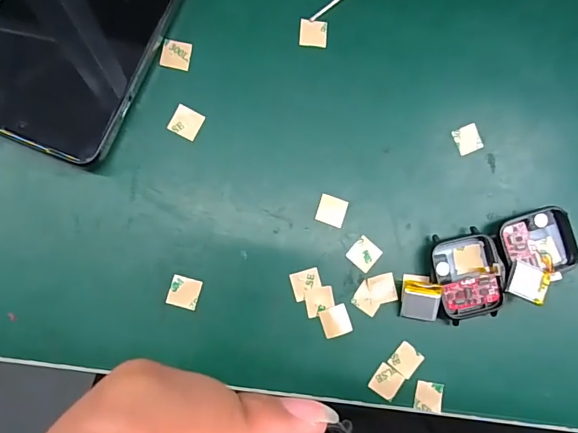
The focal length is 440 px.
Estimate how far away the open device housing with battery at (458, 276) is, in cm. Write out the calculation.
Edges: (403, 280), (504, 280)
Physical size: about 5.5 cm
Size in the image = 504 - 403 = 101 px
Distance from the camera = focal length * physical size / size in the image = 440 * 5.5 / 101 = 24.0 cm
